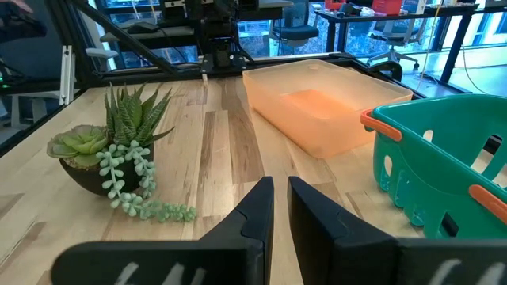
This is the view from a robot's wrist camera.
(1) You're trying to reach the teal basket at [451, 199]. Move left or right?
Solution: Right
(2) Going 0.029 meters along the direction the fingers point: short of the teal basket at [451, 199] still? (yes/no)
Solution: Yes
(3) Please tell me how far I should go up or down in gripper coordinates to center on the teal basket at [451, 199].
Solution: 0.050 meters down
